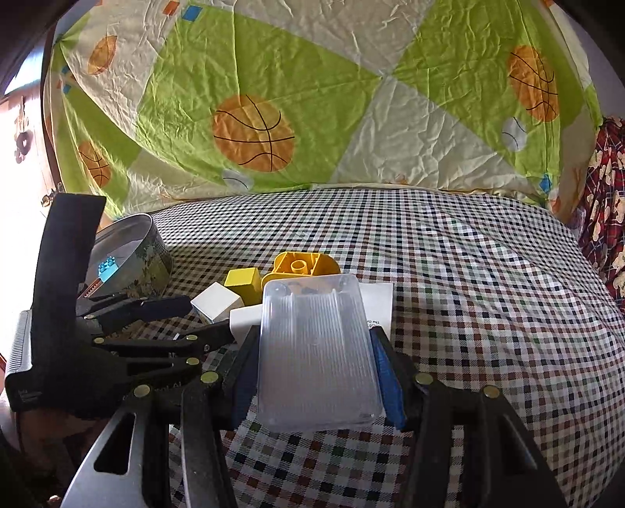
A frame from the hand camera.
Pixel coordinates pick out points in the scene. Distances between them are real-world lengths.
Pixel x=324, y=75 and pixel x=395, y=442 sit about 17.7 in from each other.
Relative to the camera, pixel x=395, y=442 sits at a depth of 4.3 in.
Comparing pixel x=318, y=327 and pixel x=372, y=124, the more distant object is pixel x=372, y=124.
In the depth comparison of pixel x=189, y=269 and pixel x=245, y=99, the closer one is pixel x=189, y=269.
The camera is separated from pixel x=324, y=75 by 11.4 in.
